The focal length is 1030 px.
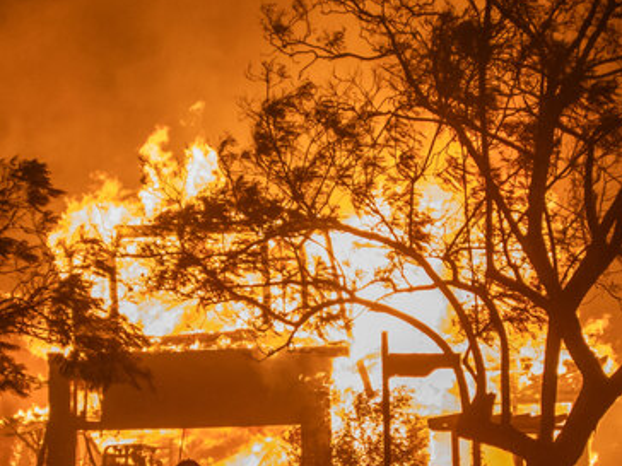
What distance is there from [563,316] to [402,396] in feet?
17.7

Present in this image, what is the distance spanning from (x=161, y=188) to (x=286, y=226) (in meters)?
2.32

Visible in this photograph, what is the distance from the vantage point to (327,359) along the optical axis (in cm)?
2663

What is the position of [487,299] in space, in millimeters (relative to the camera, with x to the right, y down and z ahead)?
(2250, 873, 13418)

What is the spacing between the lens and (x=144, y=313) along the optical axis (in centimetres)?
3201

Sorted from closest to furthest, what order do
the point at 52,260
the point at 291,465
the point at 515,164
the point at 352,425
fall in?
the point at 52,260 → the point at 515,164 → the point at 352,425 → the point at 291,465

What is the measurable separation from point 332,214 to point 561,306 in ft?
10.7

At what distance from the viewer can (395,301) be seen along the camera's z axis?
29.9 meters

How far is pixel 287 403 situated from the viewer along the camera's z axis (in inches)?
1093

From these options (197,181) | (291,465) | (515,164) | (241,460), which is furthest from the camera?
(241,460)

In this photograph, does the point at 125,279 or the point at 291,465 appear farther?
the point at 291,465

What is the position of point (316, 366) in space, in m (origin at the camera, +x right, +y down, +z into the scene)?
(0.14, 3.56, 27.30)

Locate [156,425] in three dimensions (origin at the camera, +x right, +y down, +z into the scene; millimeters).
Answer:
(-4260, 5311, 27743)

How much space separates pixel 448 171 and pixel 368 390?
14.1 ft

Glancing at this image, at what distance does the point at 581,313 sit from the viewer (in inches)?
1809

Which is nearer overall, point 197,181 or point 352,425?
point 352,425

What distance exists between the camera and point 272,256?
46.5 feet

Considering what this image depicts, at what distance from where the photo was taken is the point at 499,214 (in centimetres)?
1396

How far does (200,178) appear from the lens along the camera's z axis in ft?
95.8

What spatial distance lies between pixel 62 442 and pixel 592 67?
64.3 feet

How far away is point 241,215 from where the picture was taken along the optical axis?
1413 cm

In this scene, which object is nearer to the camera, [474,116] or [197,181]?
[474,116]

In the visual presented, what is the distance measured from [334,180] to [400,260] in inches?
77.2
